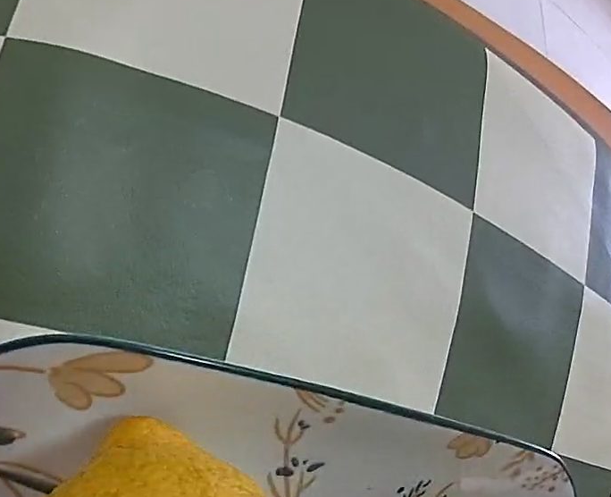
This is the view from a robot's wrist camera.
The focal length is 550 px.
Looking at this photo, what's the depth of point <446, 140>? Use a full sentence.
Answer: The estimated depth of point <446, 140> from the camera is 0.194 metres.
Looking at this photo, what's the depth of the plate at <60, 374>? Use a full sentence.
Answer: The estimated depth of the plate at <60, 374> from the camera is 0.105 metres.
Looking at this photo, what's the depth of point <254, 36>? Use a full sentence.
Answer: The estimated depth of point <254, 36> from the camera is 0.161 metres.
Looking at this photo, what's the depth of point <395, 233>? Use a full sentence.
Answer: The estimated depth of point <395, 233> from the camera is 0.178 metres.
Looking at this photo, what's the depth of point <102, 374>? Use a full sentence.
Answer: The estimated depth of point <102, 374> from the camera is 0.109 metres.
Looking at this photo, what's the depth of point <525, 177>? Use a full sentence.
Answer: The estimated depth of point <525, 177> from the camera is 0.216 metres.
